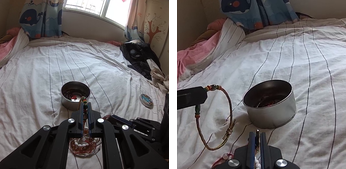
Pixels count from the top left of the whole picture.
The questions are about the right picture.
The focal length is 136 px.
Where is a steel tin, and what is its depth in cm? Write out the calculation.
Position in the image: (269, 107)
Edge pixels: (247, 112), (294, 96)
Size in the image = sqrt((294 - 247)**2 + (112 - 96)**2) = 50 px
True size ~ 8.8 cm
Depth = focal length * true size / size in the image = 136 * 8.8 / 50 = 23.9 cm
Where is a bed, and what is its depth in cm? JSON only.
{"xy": [345, 110], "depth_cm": 20.0}
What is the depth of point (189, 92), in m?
0.121
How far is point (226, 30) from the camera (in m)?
0.742
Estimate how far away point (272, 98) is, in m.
0.292
